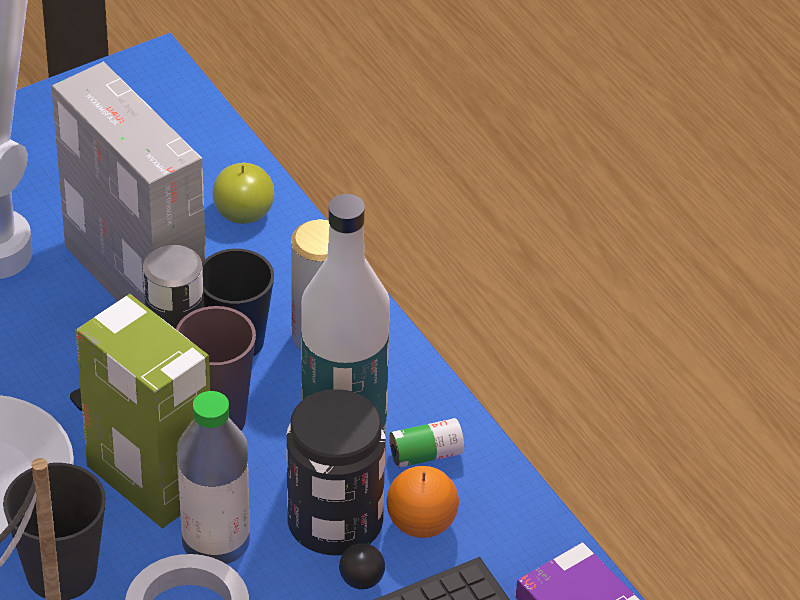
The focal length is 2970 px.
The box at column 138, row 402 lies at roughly two hundred fifty-two centimetres from the camera.
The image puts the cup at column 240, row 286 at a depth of two hundred seventy-six centimetres.
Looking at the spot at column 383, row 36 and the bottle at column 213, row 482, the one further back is the spot at column 383, row 36.
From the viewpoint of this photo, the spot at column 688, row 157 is four hundred twenty-three centimetres away.
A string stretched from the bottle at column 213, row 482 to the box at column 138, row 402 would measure nine centimetres.
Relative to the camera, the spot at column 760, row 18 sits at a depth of four hundred forty-five centimetres.
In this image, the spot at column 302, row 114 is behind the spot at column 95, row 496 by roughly one hundred seventy-four centimetres.
